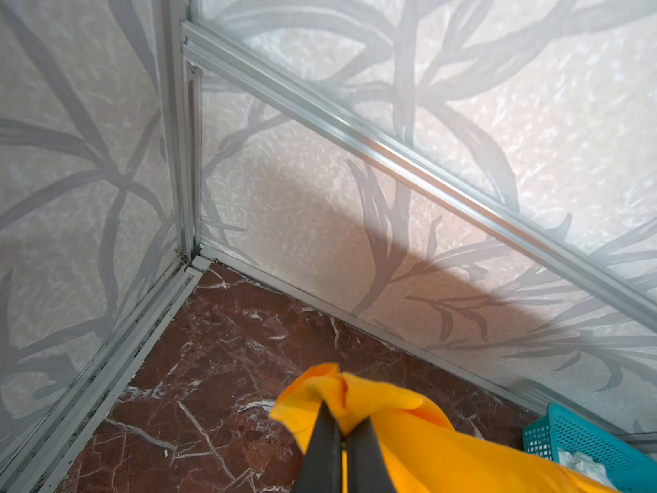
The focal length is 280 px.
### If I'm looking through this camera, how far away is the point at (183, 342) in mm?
About 499 mm.

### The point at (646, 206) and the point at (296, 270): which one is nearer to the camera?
The point at (646, 206).

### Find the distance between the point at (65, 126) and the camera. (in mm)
About 270 mm.

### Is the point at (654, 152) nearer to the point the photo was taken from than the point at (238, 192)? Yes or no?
Yes.

